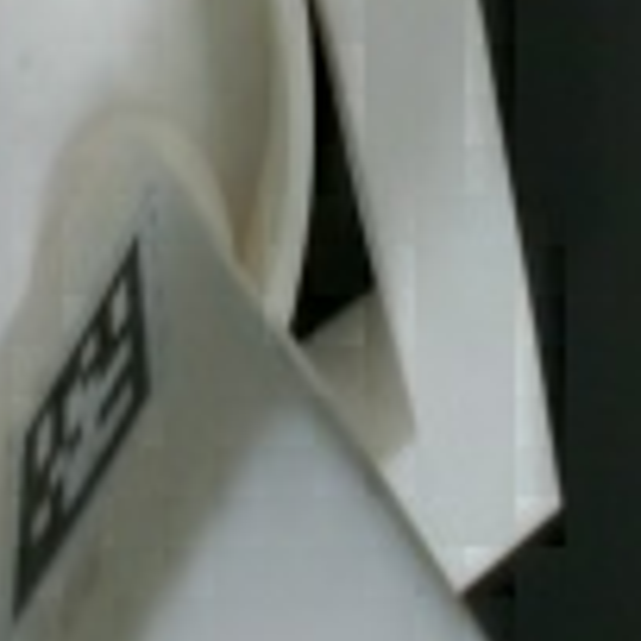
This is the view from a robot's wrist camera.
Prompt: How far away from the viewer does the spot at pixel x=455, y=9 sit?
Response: 5.4 inches.

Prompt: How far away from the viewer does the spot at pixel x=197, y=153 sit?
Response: 6.1 inches.

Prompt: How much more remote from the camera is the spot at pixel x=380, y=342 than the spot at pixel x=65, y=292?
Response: 1.9 inches.

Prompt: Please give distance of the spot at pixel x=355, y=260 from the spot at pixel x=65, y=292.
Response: 2.6 inches.

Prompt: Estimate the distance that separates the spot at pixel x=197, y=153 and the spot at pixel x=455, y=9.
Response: 1.7 inches.

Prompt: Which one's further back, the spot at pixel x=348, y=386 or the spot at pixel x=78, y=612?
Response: The spot at pixel x=348, y=386.

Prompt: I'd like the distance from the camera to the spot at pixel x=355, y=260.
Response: 7.0 inches.

